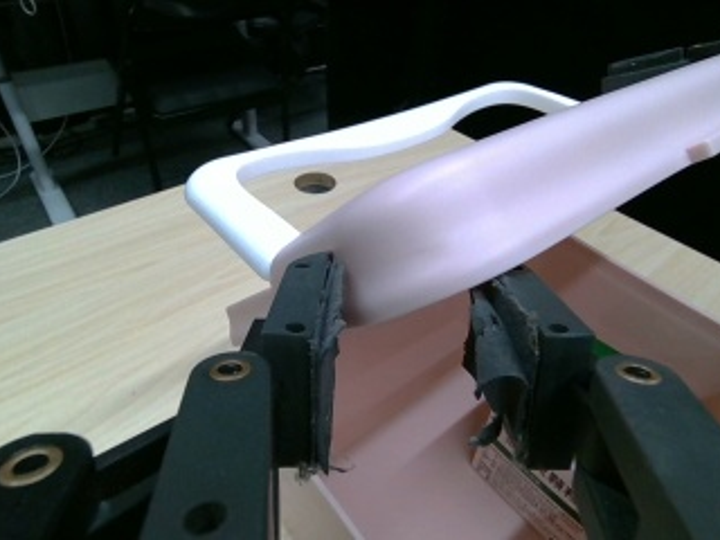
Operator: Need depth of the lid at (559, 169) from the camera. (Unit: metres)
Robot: ~0.110 metres
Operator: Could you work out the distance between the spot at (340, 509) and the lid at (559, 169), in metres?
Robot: ~0.132 metres
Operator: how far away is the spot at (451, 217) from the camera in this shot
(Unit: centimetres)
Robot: ~9.5 centimetres
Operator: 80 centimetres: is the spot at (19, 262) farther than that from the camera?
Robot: no
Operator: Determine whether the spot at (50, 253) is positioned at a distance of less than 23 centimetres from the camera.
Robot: no
